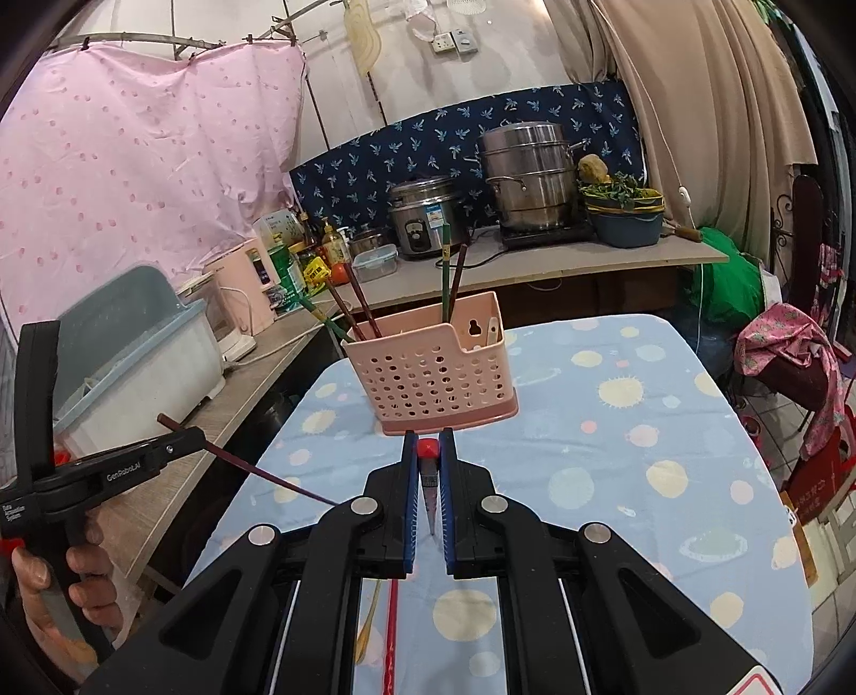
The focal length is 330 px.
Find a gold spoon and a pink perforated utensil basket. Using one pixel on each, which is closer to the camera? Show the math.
Gold spoon: at (369, 620), depth ≈ 22.5 cm
Pink perforated utensil basket: at (436, 377), depth ≈ 38.3 cm
Comparison: 22.5 < 38.3
Answer: gold spoon
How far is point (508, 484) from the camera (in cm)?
31.8
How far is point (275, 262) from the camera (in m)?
0.90
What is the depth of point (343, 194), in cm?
125.9
